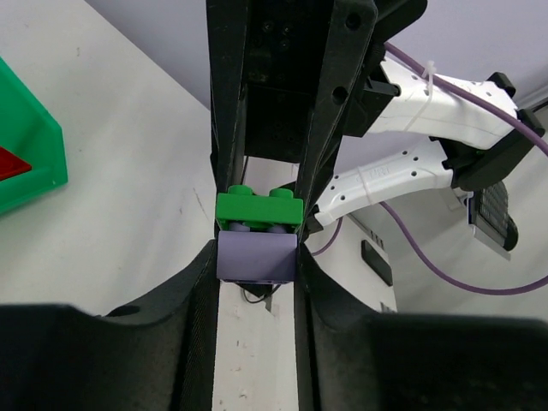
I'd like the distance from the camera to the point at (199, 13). Maybe 23.0 inches.
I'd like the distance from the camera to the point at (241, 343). Maybe 18.8 inches.
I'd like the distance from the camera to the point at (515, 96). Maybe 26.7 inches.
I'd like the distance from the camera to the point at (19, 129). Maybe 13.4 inches.
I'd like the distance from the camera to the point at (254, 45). Maybe 6.7 inches.
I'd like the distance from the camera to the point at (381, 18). Maybe 9.2 inches.
